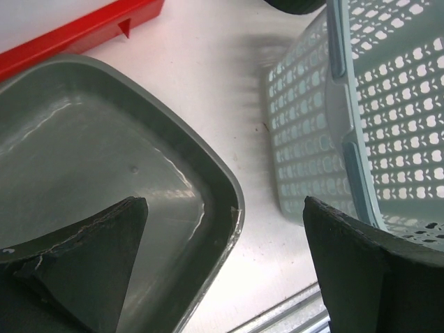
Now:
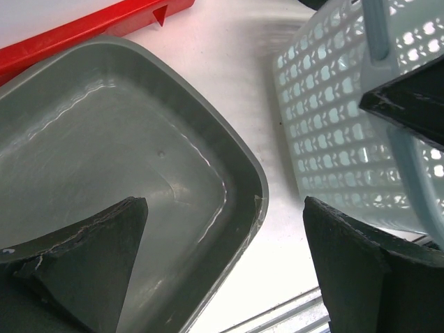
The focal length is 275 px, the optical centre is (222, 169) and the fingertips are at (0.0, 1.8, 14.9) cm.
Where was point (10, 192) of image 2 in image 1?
out of view
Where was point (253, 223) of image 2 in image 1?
[230, 235]
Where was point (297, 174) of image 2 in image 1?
[278, 182]
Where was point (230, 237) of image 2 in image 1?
[209, 249]
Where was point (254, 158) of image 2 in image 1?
[228, 170]
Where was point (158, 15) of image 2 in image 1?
[123, 26]
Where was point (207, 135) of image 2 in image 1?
[180, 148]
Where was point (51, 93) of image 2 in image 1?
[13, 115]
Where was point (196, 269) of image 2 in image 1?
[178, 281]
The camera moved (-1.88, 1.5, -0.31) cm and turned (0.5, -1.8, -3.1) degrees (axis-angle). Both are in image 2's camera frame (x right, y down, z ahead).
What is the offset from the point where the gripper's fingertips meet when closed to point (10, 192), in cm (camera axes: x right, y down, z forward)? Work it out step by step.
Match in image 1: out of view, so can't triangulate
Depth: about 26.1 cm
Right of the camera: about -20.5 cm
Down from the camera: about 2.2 cm
Offset = (right, down, depth) - fingertips = (-20.5, 2.2, 26.1) - (0.0, 1.8, 14.9) = (-20.5, 0.4, 11.2) cm
If I closed now, would that point be between the fingertips? no
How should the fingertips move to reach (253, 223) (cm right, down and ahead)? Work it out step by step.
Match in image 1: (230, 235)
Lens distortion: small
Without the rotation = (230, 235) rotated by (-0.5, 1.8, 3.1) degrees = (235, 238)
Disparity in x = 235 - 253 = -18 px
Pixels from centre = 235 - 222 = 13 px
Depth = (focal length * move right - pixels from centre * move ahead) / disparity = (275 * (-1.88) - 13 * (-0.31)) / (-18) = (-517 - (-4.03)) / (-18) = -512.97 / (-18) = 28.5 cm
Right of the camera = (x - centre x) * depth / focal length = (253 - 222) * 28.5 / 275 = 3.2 cm
Down from the camera = (y - centre y) * depth / focal length = (223 - 169) * 28.5 / 275 = 5.6 cm
Offset = (right, down, depth) - fingertips = (3.2, 5.6, 28.5) - (0.0, 1.8, 14.9) = (3.2, 3.8, 13.6) cm
If I closed now, would that point be between the fingertips? no
